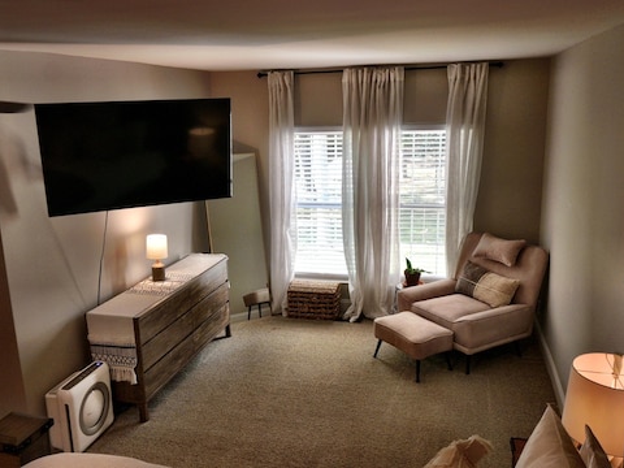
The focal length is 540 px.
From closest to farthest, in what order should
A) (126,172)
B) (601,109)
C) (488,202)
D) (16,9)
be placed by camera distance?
(16,9) → (601,109) → (126,172) → (488,202)

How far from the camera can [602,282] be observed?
275cm

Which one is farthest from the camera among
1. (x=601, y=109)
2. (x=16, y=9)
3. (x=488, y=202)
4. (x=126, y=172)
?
(x=488, y=202)

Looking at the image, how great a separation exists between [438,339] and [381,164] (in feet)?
5.76

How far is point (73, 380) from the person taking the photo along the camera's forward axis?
3.22 m

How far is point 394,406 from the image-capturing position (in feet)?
12.1

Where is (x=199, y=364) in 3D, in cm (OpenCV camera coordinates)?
(-91, 106, 432)

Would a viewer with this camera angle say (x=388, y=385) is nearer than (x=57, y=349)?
No

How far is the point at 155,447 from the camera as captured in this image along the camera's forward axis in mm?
3226

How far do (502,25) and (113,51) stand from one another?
87.1 inches

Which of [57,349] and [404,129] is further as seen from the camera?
[404,129]

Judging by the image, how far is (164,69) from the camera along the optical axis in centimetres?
448

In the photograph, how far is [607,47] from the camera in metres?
2.83

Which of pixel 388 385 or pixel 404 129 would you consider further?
pixel 404 129

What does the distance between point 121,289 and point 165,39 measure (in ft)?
6.59

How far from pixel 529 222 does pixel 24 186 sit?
4.09 m

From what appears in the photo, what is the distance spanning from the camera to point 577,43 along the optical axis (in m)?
3.48

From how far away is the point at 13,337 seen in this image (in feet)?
9.98

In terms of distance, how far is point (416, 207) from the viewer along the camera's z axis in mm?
5153

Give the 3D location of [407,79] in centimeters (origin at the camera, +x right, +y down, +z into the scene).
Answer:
(87, -140, 489)

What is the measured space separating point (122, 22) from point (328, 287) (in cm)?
351

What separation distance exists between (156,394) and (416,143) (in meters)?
3.13

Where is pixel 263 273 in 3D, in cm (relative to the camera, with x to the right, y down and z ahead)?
(-49, 40, 541)
